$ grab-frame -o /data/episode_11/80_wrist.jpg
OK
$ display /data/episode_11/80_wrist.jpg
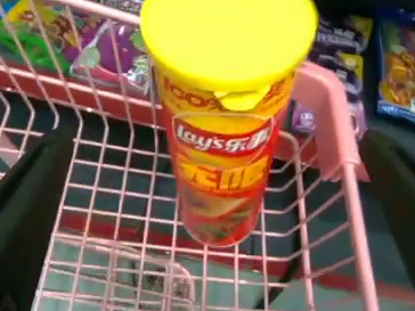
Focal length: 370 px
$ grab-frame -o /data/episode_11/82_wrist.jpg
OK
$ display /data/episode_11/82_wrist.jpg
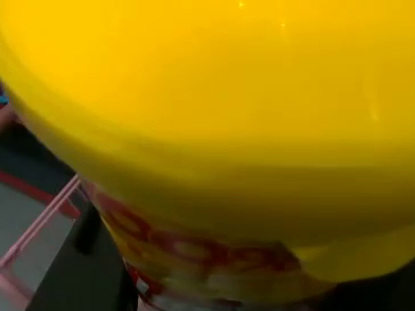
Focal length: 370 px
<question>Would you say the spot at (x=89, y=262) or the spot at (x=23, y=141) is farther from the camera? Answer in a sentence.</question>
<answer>The spot at (x=23, y=141) sits farther back.</answer>
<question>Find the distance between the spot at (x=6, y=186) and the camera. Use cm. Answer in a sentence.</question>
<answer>The spot at (x=6, y=186) sits about 162.2 centimetres away.</answer>
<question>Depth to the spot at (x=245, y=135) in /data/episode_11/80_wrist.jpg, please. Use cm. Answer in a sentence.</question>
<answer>It's about 16.4 centimetres away.</answer>
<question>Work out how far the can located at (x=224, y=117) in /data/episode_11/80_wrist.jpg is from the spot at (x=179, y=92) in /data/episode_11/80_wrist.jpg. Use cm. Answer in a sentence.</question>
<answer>It's about 2.1 centimetres.</answer>
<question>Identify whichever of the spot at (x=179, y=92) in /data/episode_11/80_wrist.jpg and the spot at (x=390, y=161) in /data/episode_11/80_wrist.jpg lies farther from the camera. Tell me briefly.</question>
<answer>Farther: the spot at (x=179, y=92) in /data/episode_11/80_wrist.jpg</answer>
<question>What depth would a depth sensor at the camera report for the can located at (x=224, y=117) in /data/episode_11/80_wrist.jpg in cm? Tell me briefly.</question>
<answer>Close to 15.1 centimetres.</answer>
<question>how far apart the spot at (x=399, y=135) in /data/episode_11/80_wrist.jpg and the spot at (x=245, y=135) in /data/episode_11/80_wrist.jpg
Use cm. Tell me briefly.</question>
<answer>~44.3 centimetres</answer>
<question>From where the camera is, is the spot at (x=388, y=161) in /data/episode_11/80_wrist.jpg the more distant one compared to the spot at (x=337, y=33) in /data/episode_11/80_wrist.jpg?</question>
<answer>no</answer>
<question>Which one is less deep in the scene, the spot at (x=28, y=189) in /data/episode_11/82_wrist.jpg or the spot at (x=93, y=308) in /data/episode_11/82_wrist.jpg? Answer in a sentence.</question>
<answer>It looks like the spot at (x=93, y=308) in /data/episode_11/82_wrist.jpg is nearer.</answer>
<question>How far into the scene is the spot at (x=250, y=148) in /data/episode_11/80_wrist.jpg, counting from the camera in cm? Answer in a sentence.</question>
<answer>The spot at (x=250, y=148) in /data/episode_11/80_wrist.jpg sits about 17.5 centimetres away.</answer>
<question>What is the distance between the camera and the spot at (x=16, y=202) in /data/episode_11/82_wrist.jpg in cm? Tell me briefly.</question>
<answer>Close to 156.1 centimetres.</answer>
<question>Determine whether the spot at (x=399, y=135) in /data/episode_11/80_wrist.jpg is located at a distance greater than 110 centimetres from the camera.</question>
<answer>no</answer>
